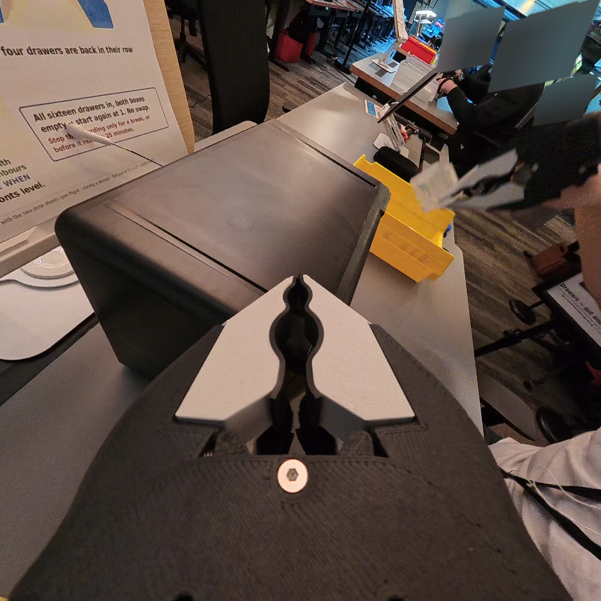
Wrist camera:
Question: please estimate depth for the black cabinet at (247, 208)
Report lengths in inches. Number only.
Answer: 7.0

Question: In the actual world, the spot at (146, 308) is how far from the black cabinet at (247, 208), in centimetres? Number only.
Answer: 9.3

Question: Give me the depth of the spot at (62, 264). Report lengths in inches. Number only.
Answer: 12.3

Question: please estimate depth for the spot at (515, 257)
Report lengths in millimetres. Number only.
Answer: 2836

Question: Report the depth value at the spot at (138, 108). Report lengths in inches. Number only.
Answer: 9.5

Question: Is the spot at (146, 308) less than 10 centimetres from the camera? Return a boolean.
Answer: false

